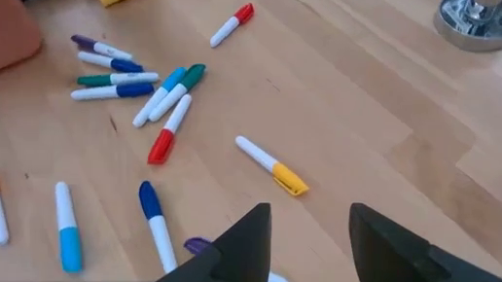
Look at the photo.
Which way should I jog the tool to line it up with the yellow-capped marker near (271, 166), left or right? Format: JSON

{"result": "left"}

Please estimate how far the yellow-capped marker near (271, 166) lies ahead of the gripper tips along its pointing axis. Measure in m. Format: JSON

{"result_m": 0.174}

